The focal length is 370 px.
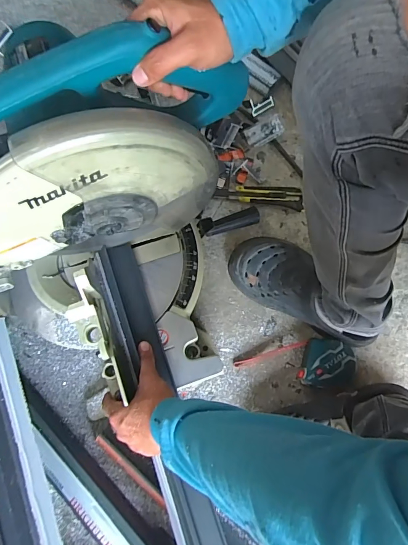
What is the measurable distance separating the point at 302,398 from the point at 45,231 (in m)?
0.467

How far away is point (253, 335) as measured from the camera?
0.639m

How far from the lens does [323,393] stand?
60.5 centimetres

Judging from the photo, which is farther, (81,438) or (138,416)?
(81,438)

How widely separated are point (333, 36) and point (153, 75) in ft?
0.486

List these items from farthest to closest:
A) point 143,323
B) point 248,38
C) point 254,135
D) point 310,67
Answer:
point 254,135
point 143,323
point 248,38
point 310,67

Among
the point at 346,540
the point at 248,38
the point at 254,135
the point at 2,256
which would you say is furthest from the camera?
the point at 254,135

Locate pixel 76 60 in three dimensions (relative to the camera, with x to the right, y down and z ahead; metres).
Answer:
(-0.108, -0.179, 0.311)

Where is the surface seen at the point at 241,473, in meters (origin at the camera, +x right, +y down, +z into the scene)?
(0.027, 0.145, 0.264)

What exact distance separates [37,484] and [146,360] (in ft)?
0.634

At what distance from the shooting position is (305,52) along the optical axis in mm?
305

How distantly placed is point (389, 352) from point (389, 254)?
0.909 ft

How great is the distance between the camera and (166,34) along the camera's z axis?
325 millimetres

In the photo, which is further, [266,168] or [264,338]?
[266,168]

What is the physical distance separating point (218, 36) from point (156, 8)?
0.059 metres

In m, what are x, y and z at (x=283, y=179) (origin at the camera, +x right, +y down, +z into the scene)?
(0.152, -0.179, 0.714)

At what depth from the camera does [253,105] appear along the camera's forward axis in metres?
0.738

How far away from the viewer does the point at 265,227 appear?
694mm

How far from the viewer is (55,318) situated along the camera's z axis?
1.781 ft

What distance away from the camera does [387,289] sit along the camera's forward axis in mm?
512

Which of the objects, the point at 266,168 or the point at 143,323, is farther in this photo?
the point at 266,168

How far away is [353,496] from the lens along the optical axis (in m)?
0.197

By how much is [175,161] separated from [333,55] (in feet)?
0.533
